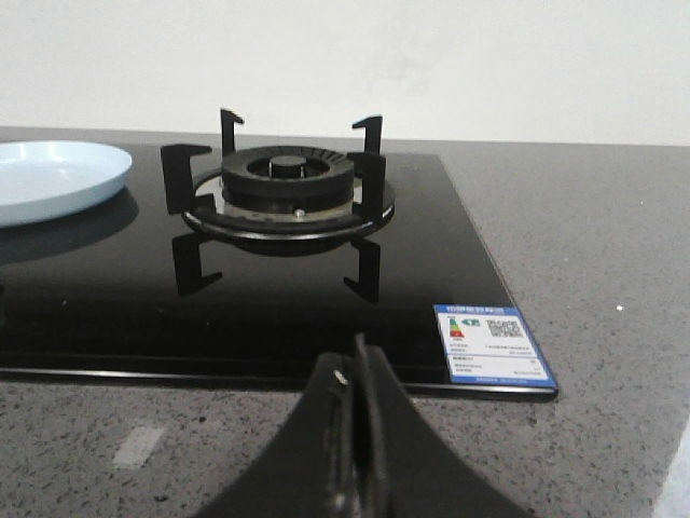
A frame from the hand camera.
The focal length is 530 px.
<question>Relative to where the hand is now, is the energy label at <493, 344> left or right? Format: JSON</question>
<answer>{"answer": "right"}</answer>
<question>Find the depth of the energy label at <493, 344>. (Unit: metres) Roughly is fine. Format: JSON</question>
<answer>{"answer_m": 0.26}</answer>
